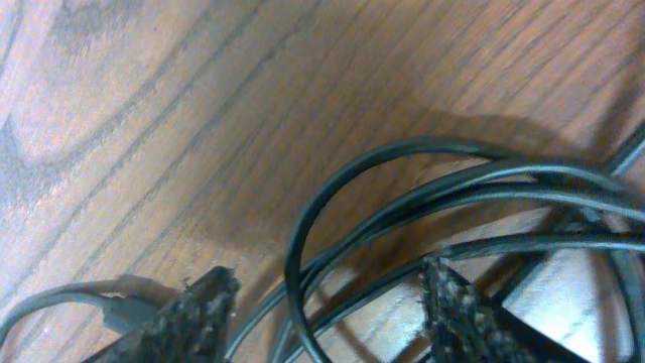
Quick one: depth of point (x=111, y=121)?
About 13.4 centimeters.
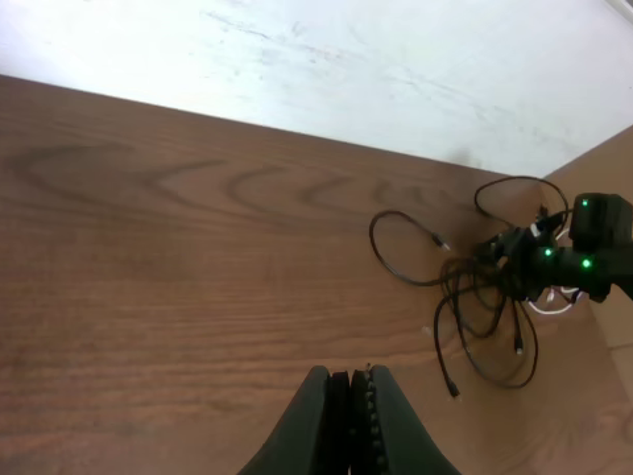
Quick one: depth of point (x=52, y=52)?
About 43.0 centimeters.
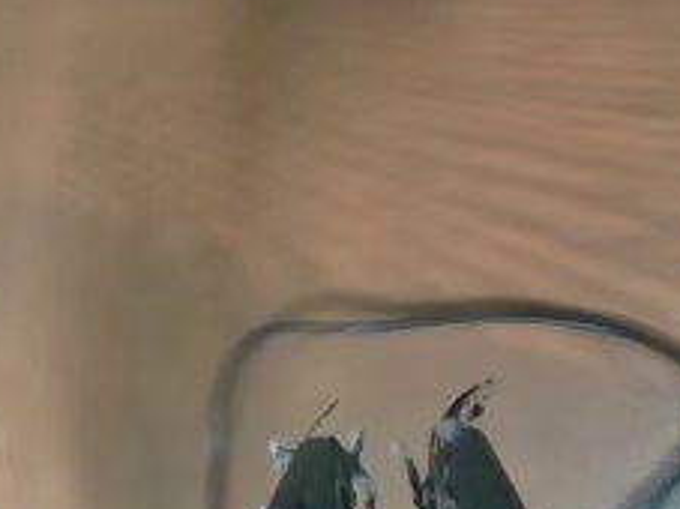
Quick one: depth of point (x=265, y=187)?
About 50.3 centimeters.
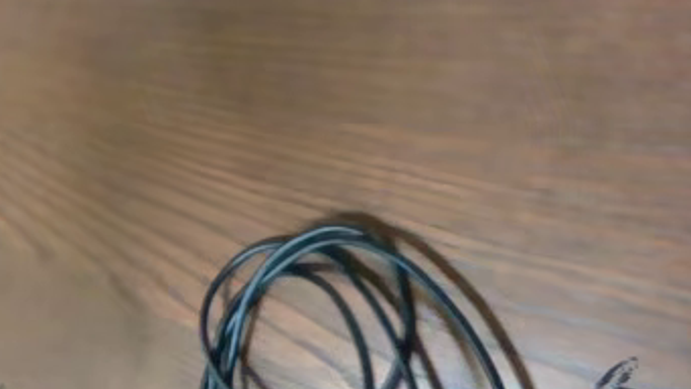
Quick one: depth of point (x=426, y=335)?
About 29.1 centimeters.
